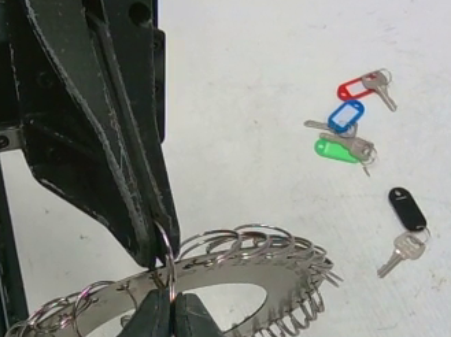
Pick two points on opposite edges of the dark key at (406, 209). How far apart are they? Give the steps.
Actual span ≈ 4.7 cm
Edges: (393, 188), (419, 230)
Span in pixels = √((419 - 393)² + (230 - 188)²) = 49 px
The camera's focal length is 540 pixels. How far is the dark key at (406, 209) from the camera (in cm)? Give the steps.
Depth = focal length × actual span / span in pixels = 540 × 4.7 / 49 = 51.8 cm
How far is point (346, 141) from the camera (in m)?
0.54
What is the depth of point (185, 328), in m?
0.11
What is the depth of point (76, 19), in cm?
16.9
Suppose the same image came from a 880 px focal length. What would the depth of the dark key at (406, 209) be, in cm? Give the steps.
Depth = focal length × actual span / span in pixels = 880 × 4.7 / 49 = 84.4 cm
